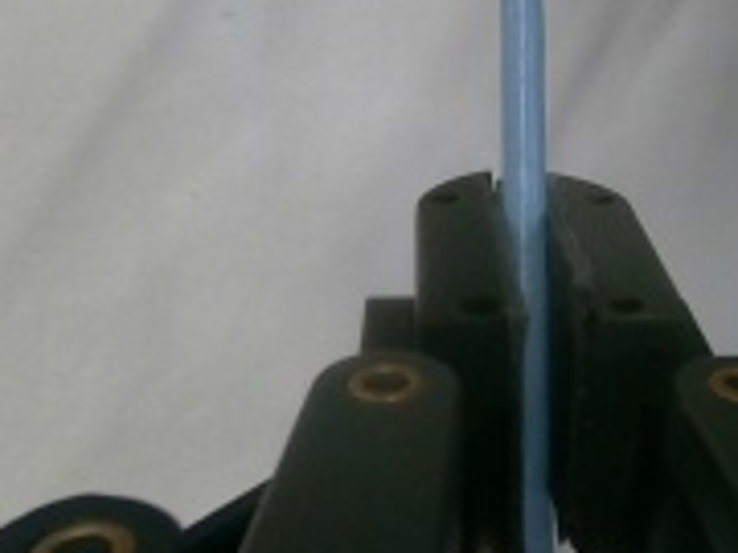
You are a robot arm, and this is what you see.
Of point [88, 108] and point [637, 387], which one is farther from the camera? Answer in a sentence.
From the camera's viewpoint, the farther of point [637, 387] and point [88, 108] is point [88, 108].
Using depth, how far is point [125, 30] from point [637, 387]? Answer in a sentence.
distance from point [125, 30] to point [637, 387] is roughly 12.0 cm
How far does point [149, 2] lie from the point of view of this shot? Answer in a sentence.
In this image, the depth of point [149, 2] is roughly 16.7 cm.
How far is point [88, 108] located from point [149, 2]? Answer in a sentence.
The vector from point [88, 108] to point [149, 2] has a length of 2.4 cm.
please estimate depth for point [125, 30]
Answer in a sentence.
Seen from the camera, point [125, 30] lies at a depth of 16.4 cm.
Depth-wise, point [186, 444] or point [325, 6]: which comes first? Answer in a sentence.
Looking at point [186, 444] and point [325, 6], the camera sits closer to point [186, 444].
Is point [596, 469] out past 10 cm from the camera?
nope
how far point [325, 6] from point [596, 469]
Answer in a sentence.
The real-world distance between point [325, 6] and point [596, 469] is approximately 11.3 cm.
